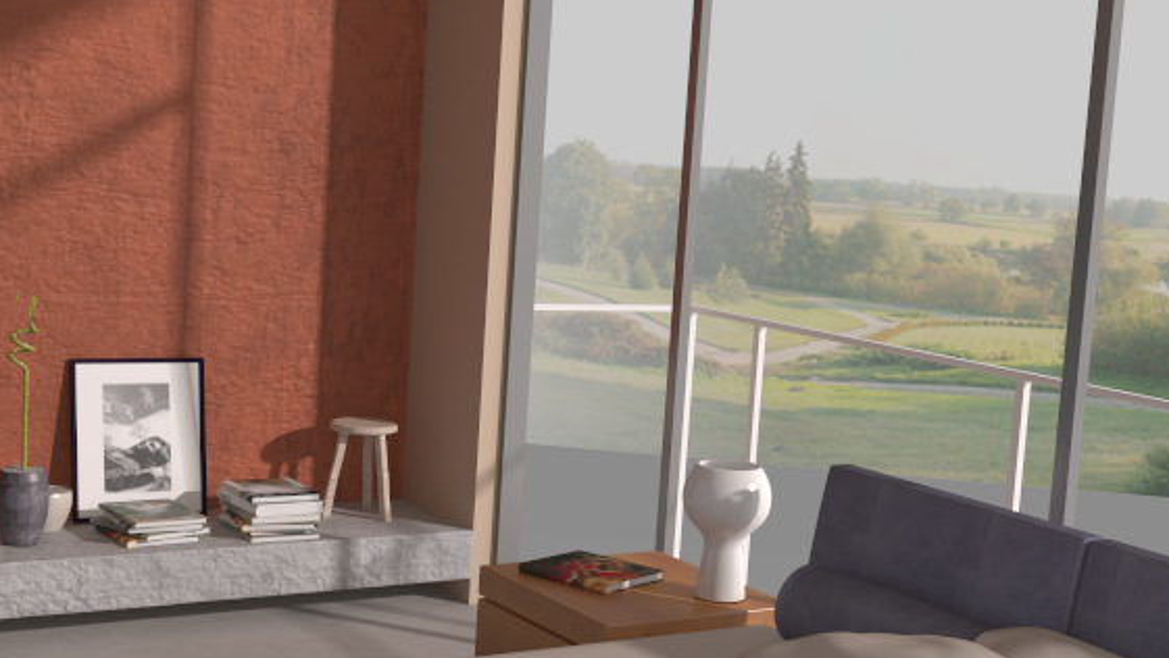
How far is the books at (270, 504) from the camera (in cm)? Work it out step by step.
Opposite edges: (218, 499), (322, 511)
Physical size: about 35.9 cm
Size in pixels = sqrt((322 - 218)^2 + (511 - 499)^2) = 105 px
Focal length: about 1850 px
Distance from the camera = focal length * physical size / size in pixels = 1850 * 35.9 / 105 = 632.5 cm
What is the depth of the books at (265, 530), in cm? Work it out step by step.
Opposite edges: (219, 522), (319, 532)
Physical size: about 34.3 cm
Size in pixels = sqrt((319 - 219)^2 + (532 - 522)^2) = 100 px
Distance from the camera = focal length * physical size / size in pixels = 1850 * 34.3 / 100 = 634.5 cm
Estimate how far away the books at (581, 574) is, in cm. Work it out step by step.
Opposite edges: (529, 559), (656, 582)
Physical size: about 33.4 cm
Size in pixels = sqrt((656 - 529)^2 + (582 - 559)^2) = 129 px
Distance from the camera = focal length * physical size / size in pixels = 1850 * 33.4 / 129 = 479.0 cm
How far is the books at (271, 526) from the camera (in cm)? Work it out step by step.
Opposite edges: (223, 515), (319, 524)
Physical size: about 33.1 cm
Size in pixels = sqrt((319 - 223)^2 + (524 - 515)^2) = 96 px
Distance from the camera = focal length * physical size / size in pixels = 1850 * 33.1 / 96 = 637.9 cm
